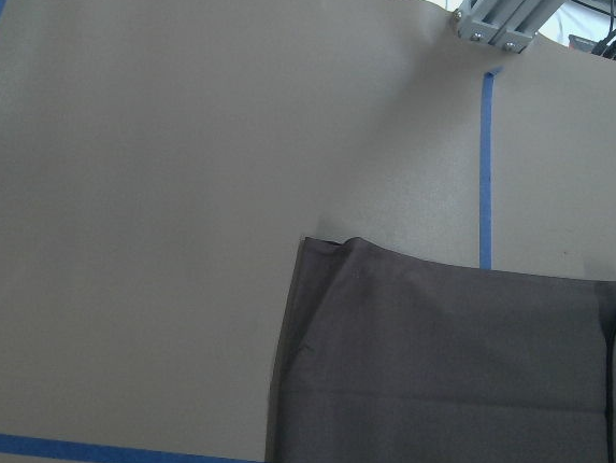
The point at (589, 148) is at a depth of 45 centimeters.
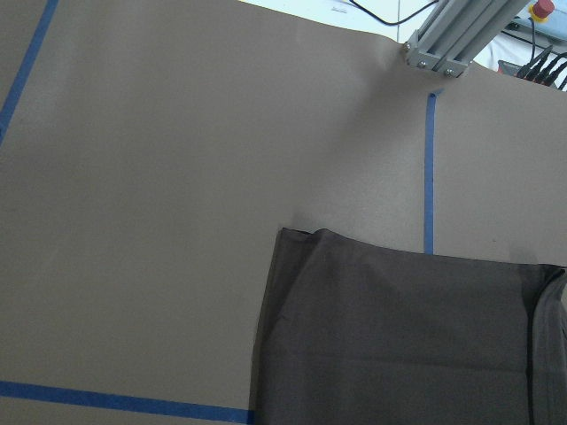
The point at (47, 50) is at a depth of 38 centimeters.
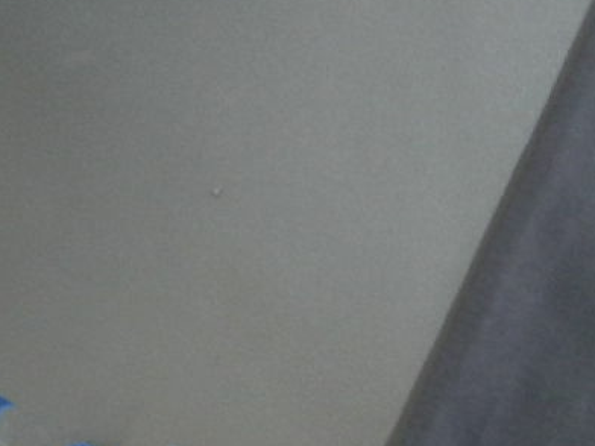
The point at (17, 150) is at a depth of 16 centimeters.
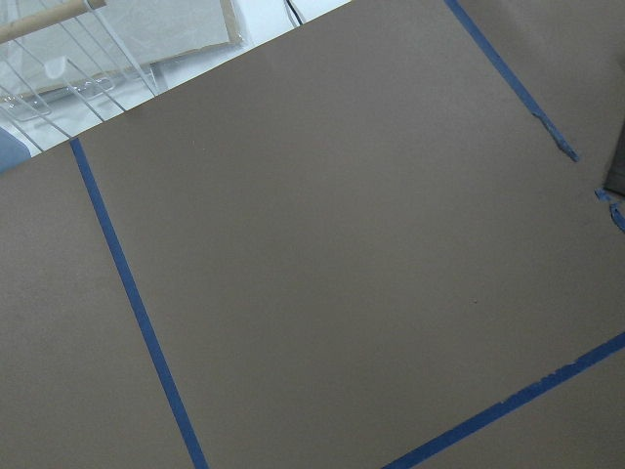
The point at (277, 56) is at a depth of 46 centimeters.
